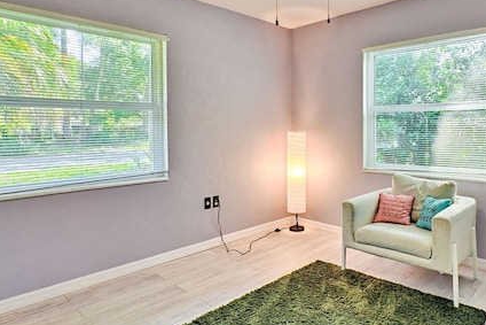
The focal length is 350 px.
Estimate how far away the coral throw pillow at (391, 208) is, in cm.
291.4
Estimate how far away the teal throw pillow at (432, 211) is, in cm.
269.7
